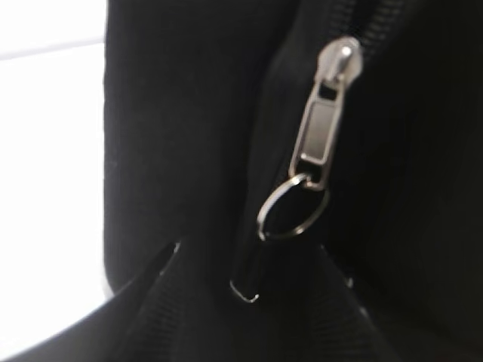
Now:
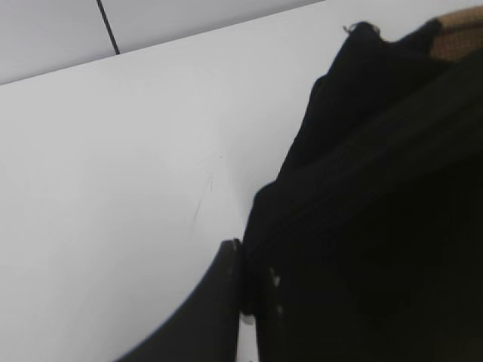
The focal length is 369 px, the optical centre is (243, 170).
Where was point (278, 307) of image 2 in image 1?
on the gripper
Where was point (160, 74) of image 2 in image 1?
out of view
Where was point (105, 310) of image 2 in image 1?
out of view
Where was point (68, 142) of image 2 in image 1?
out of view
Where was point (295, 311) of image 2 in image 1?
on the gripper
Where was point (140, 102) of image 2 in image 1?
out of view
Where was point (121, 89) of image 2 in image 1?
out of view
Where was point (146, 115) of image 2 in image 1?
out of view
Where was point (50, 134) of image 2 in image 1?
out of view
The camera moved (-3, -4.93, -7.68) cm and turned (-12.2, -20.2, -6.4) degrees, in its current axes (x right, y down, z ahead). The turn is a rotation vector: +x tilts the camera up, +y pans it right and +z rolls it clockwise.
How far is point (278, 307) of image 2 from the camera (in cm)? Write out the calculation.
In image 1: it moves with the camera, so can't triangulate
Depth ≈ 8.0 cm
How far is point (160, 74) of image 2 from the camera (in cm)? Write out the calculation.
In image 1: out of view, so can't triangulate
Depth ≈ 41.9 cm
